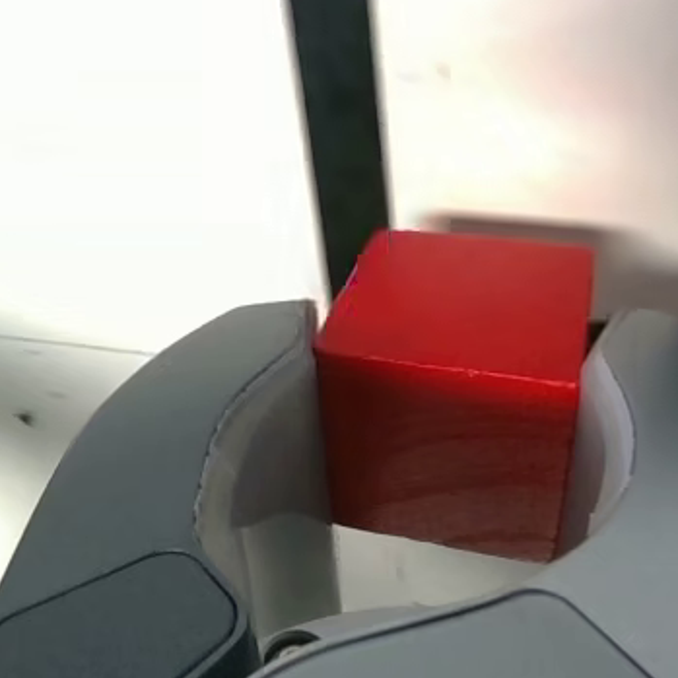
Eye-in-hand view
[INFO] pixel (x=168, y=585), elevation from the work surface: 11.2 centimeters
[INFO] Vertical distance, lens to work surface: 14.9 centimeters
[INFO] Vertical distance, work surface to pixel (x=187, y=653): 11.8 centimeters
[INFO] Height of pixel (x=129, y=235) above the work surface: 0.0 centimeters
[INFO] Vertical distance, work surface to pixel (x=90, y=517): 10.6 centimeters
